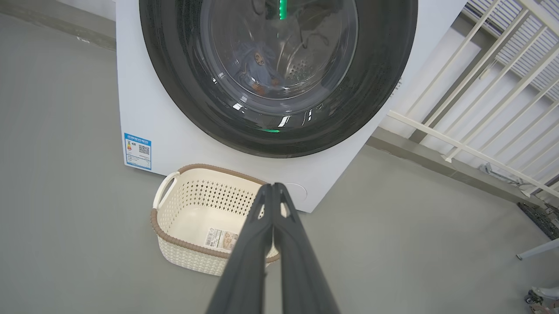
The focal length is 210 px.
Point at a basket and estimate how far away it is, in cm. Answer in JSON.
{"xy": [201, 209], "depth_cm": 56.7}
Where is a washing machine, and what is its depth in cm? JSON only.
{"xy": [214, 81], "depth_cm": 43.4}
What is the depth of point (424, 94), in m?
1.28
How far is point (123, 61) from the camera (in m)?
0.40
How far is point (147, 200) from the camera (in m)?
0.53
